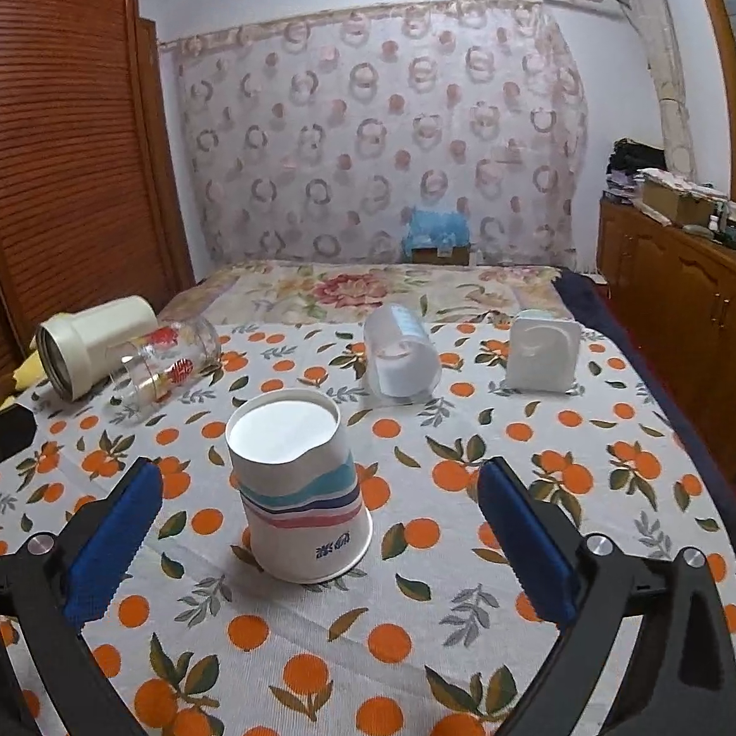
Q: gripper aperture needed for the paper cup at pixel [300, 491]?
A: 5.5 centimeters.
Q: distance from the paper cup at pixel [300, 491] to the cream tumbler at pixel [95, 345]?
A: 31.1 centimeters.
Q: I'm trying to tell which is farther from the camera, the cream tumbler at pixel [95, 345] or the orange-print cloth at pixel [449, 655].
A: The cream tumbler.
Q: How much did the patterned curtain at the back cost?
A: Can't tell from the photo.
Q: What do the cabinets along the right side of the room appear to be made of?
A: Brown wood, it seems.
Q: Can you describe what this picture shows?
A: Between two dark gripper fingers with blue pads, an upside-down paper cup with wavy stripes stands on a fruit-patterned cloth, with several containers behind it and a curtain hanging at the back of the room.
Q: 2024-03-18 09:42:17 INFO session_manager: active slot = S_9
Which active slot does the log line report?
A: The log line reports the active slot as S_9.
